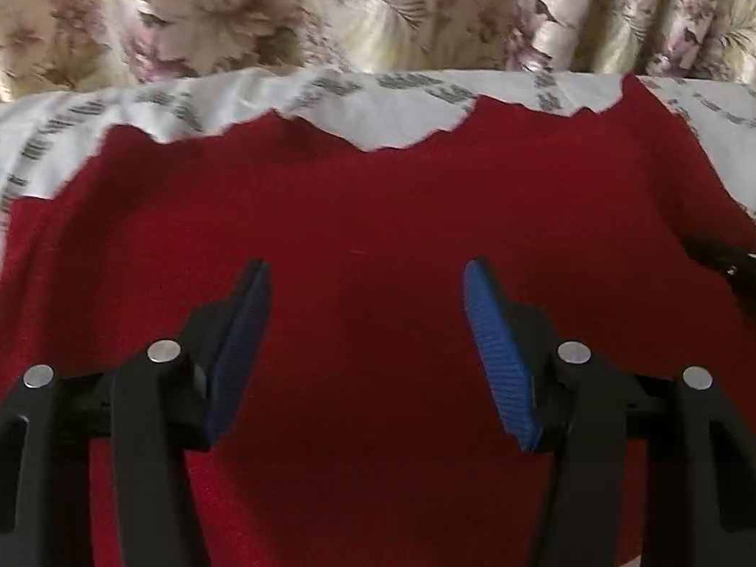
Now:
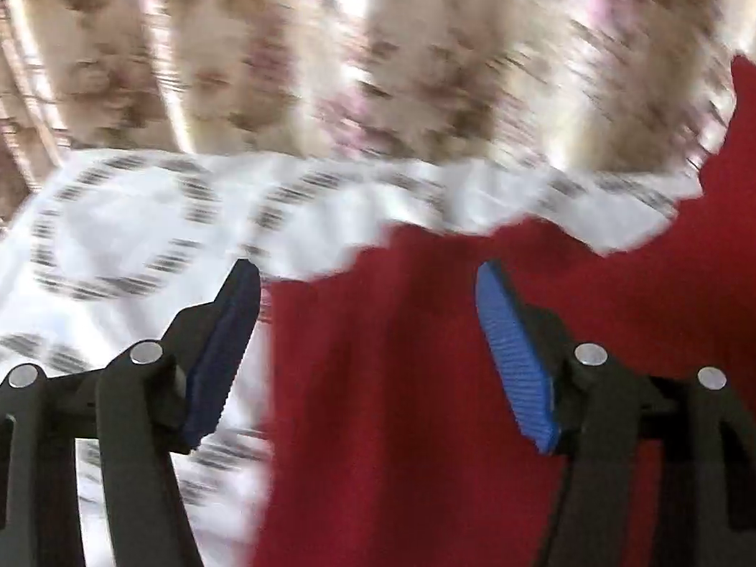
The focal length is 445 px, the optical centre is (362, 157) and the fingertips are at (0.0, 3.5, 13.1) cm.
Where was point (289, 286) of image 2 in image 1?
[26, 202]
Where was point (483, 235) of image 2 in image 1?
[215, 135]
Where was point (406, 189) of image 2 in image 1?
[160, 104]
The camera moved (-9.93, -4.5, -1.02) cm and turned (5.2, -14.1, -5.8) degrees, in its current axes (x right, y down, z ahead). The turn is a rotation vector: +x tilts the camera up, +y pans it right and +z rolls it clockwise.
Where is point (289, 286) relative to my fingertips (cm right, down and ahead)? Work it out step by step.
Match in image 1: (26, 202)
Lens distortion: too large to triangulate
Estimated depth ≈ 24.2 cm
Right of the camera ≈ -4.1 cm
Down from the camera ≈ 7.3 cm
Offset = (right, down, depth) - fingertips = (-4.1, 7.3, 24.2) - (0.0, 3.5, 13.1) = (-4.1, 3.8, 11.1) cm
Between the fingers? no
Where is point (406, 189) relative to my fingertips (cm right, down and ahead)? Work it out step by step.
Match in image 1: (160, 104)
Lens distortion: too large to triangulate
Estimated depth ≈ 33.3 cm
Right of the camera = (x - centre x) · depth / focal length = (406 - 362) · 33.3 / 445 = 3.3 cm
Down from the camera = (y - centre y) · depth / focal length = (189 - 157) · 33.3 / 445 = 2.4 cm
Offset = (right, down, depth) - fingertips = (3.3, 2.4, 33.3) - (0.0, 3.5, 13.1) = (3.3, -1.1, 20.2) cm
Between the fingers? no
